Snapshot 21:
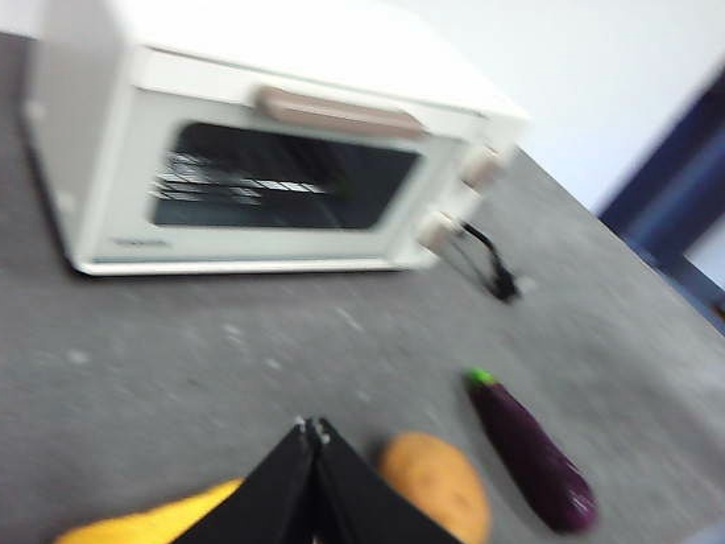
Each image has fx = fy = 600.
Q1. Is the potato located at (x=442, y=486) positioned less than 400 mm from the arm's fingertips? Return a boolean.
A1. True

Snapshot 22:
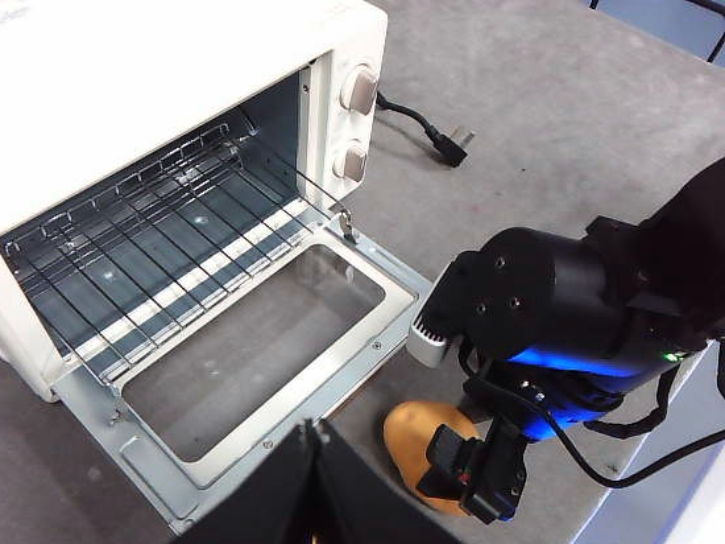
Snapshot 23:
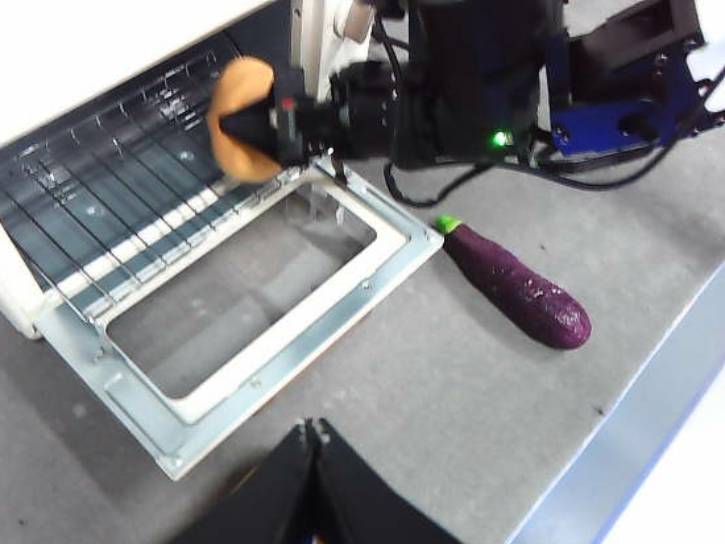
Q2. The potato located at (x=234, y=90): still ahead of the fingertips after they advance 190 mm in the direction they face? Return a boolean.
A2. True

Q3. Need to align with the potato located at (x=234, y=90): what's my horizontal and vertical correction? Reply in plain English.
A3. About 57 mm left and 73 mm up.

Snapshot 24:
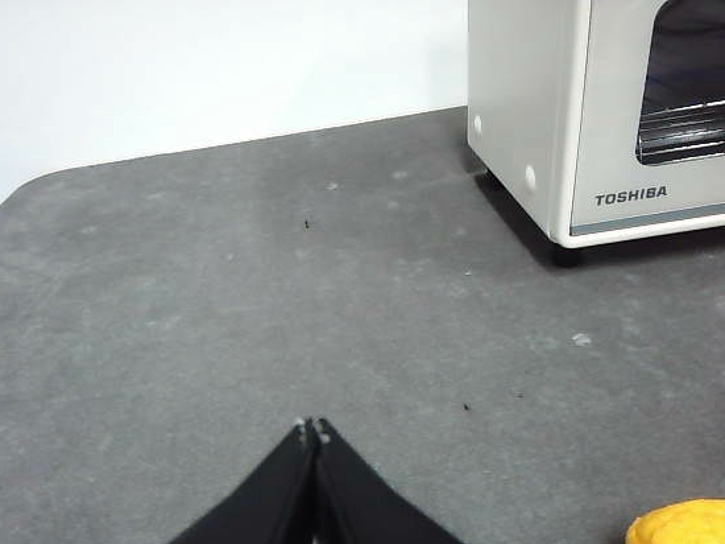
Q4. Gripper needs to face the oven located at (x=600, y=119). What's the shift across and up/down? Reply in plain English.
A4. Move the gripper 154 mm right and 57 mm up.

